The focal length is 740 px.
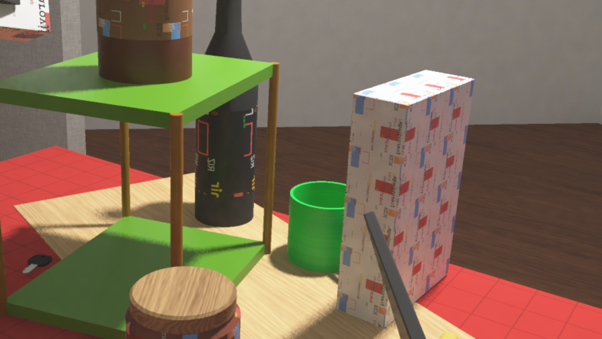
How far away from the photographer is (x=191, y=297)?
1.739ft

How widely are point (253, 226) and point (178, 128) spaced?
0.367 m

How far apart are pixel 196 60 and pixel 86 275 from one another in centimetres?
25.1

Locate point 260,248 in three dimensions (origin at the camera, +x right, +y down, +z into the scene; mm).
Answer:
(-46, 90, 846)

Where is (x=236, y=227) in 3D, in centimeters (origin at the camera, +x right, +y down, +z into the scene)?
(-8.1, 7.2, 93.0)

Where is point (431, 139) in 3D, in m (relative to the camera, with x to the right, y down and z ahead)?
(0.125, -0.029, 0.710)

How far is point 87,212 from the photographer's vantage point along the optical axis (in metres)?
0.948

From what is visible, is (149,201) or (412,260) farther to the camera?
(149,201)

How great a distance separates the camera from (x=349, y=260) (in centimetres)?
72.8

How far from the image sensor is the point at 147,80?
0.670m

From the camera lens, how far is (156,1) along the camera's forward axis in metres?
0.649

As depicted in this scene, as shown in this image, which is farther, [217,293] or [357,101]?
[357,101]

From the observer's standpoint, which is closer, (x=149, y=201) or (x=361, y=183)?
(x=361, y=183)

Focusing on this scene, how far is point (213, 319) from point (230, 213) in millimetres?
411

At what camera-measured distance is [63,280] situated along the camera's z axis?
751 millimetres

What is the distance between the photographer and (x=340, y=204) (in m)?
0.884

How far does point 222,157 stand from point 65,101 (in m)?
0.301

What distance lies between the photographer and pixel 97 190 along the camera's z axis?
1018 millimetres

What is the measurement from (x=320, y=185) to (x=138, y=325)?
39.5 centimetres

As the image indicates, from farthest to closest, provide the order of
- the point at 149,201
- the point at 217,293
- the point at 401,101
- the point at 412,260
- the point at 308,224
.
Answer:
the point at 149,201 → the point at 308,224 → the point at 412,260 → the point at 401,101 → the point at 217,293

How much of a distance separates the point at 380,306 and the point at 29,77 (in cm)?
39.3

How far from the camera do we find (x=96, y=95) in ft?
2.049

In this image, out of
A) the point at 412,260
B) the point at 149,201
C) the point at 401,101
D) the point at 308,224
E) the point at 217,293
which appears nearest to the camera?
the point at 217,293
